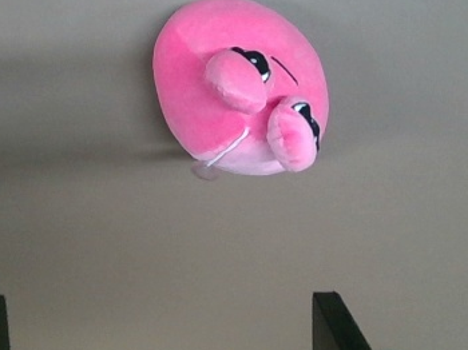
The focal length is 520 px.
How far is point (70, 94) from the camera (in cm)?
56.3
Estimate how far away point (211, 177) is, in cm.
58.6
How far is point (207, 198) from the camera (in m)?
0.59
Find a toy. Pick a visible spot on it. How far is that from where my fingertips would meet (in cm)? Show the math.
Where the fingertips would meet: pixel (160, 302), depth ~ 16.4 cm
Toy: pixel (240, 78), depth ~ 37.2 cm
Ahead = object depth - fingertip depth = 37.2 - 16.4 = 20.8 cm
Right of the fingertips ~ 4.3 cm
Down from the fingertips ~ -8.6 cm
Straight-line distance = sqrt(ahead**2 + right**2 + down**2) = sqrt(20.8**2 + 4.3**2 + (-8.6)**2) = 22.9 cm
